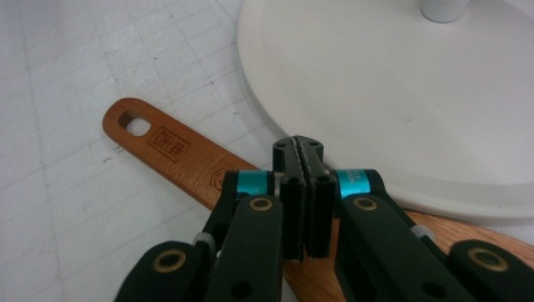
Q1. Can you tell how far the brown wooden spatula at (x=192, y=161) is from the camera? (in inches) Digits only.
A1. 4.7

